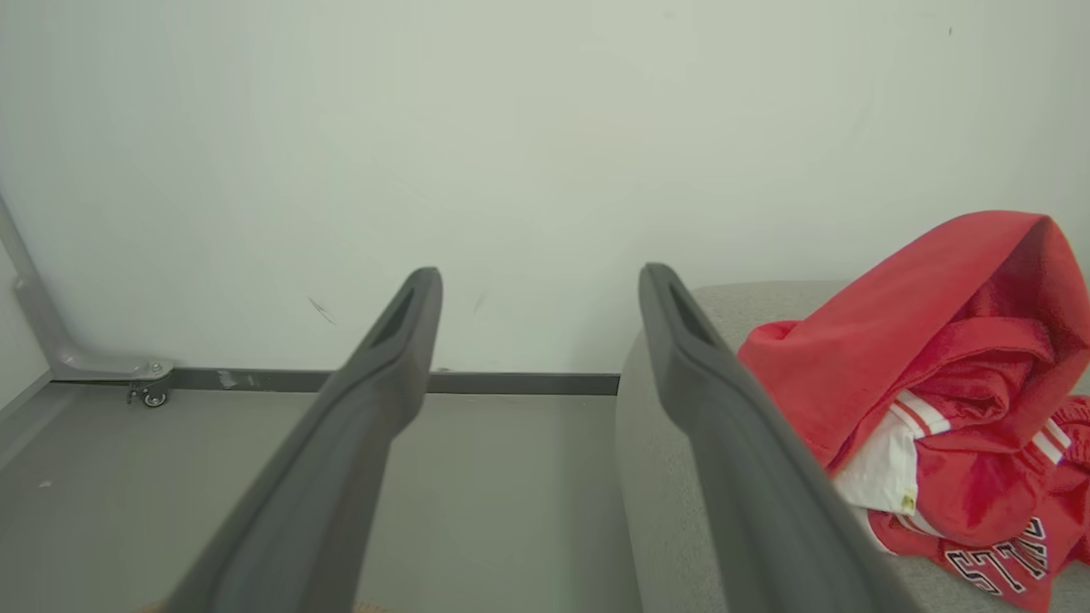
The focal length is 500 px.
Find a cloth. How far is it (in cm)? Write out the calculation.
Pixel: (920, 378)
Endpoints: (882, 262), (1056, 572)
Apparent size = √((1056 - 882)² + (572 - 262)²) = 355 px
True size ≈ 18.1 cm
Distance from the camera = focal length × true size / apparent size = 500 × 18.1 / 355 = 25.5 cm
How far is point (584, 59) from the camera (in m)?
0.636
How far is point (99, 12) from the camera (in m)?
0.646
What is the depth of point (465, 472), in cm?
80.0
